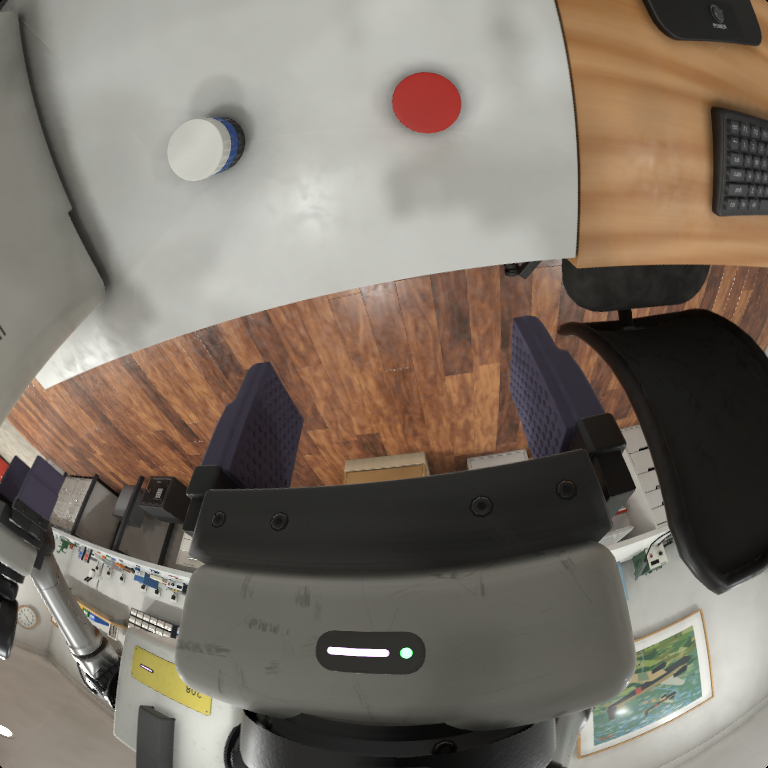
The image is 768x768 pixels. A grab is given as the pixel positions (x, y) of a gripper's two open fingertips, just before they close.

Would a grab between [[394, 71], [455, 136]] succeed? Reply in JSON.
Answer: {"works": true}

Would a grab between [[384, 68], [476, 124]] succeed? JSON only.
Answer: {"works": true}

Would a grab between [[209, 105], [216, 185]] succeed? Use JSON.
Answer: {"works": true}

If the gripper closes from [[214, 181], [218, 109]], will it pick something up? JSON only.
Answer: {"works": true}

